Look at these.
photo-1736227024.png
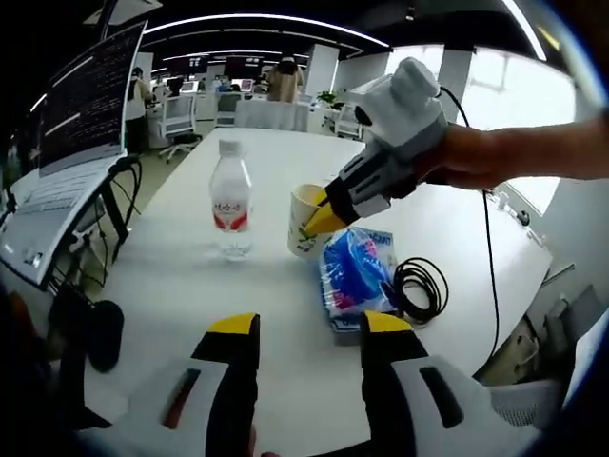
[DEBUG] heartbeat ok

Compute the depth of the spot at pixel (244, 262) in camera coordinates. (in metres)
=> 0.286m.
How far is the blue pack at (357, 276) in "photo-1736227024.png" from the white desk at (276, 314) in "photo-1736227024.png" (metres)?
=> 0.116m.
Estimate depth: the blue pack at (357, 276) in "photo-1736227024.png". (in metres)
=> 0.256m.
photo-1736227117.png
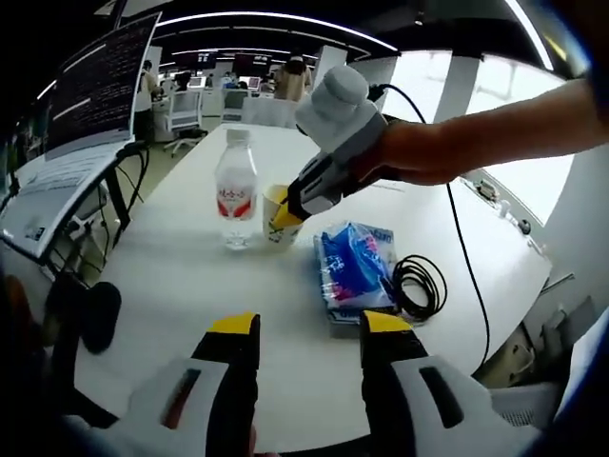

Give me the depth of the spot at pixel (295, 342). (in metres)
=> 0.200m.
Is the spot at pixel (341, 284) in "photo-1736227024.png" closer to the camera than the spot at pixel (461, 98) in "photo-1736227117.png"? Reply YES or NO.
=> YES.
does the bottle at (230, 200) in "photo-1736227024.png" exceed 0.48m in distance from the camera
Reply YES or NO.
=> NO.
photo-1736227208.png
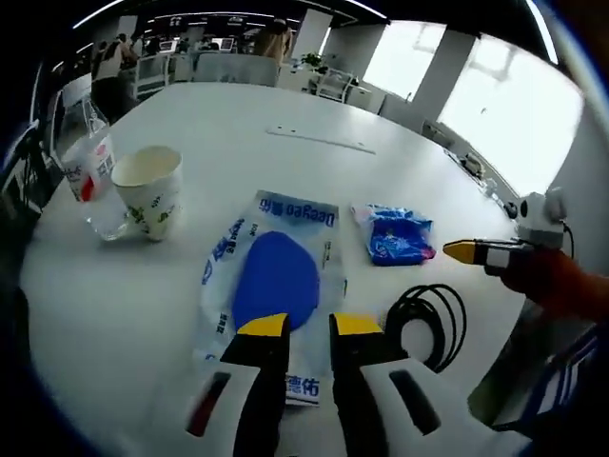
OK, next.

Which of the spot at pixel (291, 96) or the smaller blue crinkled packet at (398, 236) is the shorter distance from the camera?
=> The smaller blue crinkled packet at (398, 236).
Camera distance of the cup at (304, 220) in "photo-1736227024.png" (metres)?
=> 0.228m.
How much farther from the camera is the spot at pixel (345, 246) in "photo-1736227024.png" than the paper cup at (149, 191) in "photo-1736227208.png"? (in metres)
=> 0.178m.
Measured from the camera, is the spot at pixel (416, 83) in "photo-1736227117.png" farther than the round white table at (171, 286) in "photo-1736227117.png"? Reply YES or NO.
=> YES.
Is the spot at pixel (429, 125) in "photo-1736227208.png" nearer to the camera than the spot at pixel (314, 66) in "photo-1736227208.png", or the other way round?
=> The spot at pixel (429, 125) in "photo-1736227208.png".
